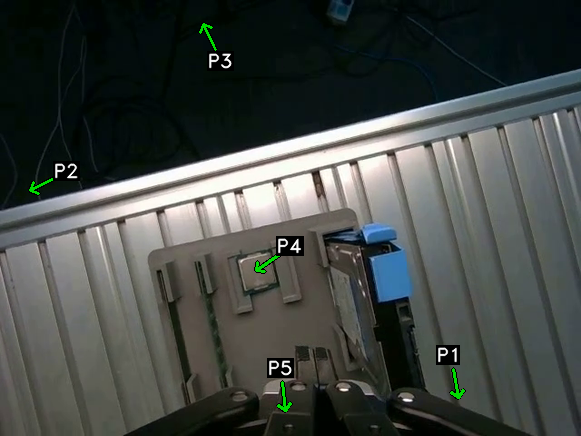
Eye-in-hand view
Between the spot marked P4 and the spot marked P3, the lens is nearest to the spot marked P4.
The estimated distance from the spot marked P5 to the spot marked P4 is 9.6 inches.
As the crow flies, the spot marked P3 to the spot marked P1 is 50.1 inches.
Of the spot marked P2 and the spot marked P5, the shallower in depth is the spot marked P5.
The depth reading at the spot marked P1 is 14.3 inches.
